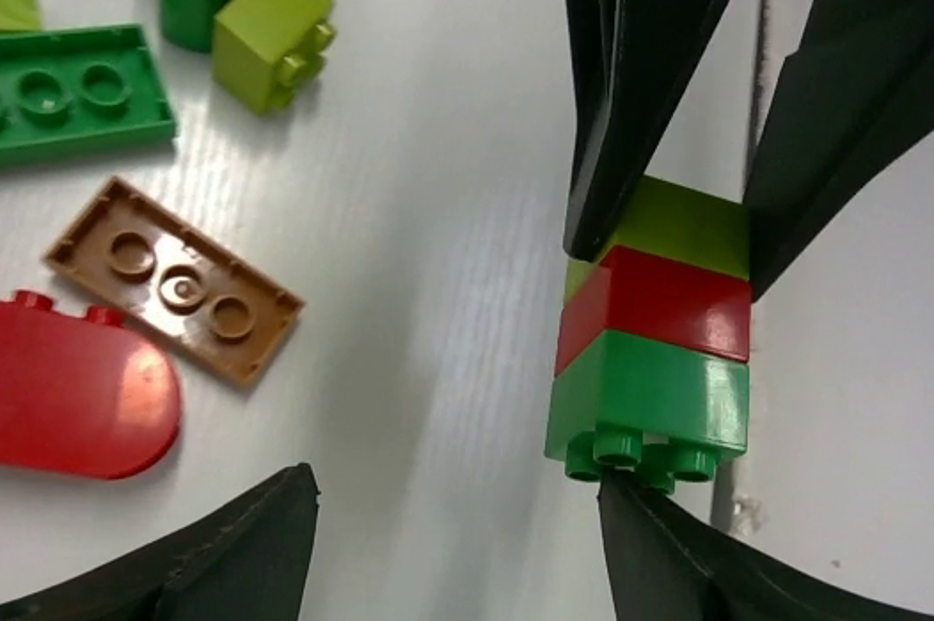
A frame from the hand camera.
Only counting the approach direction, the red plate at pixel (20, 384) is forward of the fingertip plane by 3 cm.
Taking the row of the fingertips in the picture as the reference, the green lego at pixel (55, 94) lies above it.
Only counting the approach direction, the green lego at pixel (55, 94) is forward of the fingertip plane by 11 cm.
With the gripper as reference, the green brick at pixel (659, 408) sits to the right.
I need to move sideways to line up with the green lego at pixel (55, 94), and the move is 12 cm to the left.
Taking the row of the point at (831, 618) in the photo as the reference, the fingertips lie above it.
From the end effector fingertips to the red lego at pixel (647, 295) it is 6 cm.
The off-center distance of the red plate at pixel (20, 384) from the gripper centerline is 10 cm to the left.
